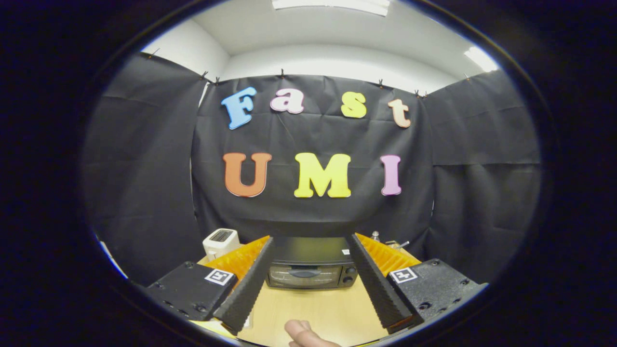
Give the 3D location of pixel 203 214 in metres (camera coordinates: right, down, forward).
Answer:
(-0.714, 0.263, 0.838)

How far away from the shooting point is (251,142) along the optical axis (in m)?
0.912

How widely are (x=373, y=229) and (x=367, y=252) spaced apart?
920 mm

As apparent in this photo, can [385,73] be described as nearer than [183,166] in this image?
No

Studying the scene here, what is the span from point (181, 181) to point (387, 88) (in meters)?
1.765

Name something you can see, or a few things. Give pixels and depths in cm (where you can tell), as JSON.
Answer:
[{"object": "toaster oven", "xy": [311, 267], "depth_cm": 42.0}, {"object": "wooden table", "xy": [332, 308]}, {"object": "white toaster", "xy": [221, 242], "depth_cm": 54.3}]

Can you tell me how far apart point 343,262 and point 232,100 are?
50.37 inches

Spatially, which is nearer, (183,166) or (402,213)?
(183,166)

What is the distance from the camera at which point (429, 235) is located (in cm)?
89.3

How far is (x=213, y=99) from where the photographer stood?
0.878 metres

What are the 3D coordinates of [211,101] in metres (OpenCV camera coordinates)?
(-0.762, -0.684, 0.873)

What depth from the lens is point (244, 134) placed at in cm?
91.1

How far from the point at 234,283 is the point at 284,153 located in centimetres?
91.3

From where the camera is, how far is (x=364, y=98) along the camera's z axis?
1018 mm

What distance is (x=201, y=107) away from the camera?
0.833 meters

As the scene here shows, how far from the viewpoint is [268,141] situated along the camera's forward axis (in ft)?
3.030

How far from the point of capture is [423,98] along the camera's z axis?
3.307 feet

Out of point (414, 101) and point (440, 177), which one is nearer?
point (440, 177)
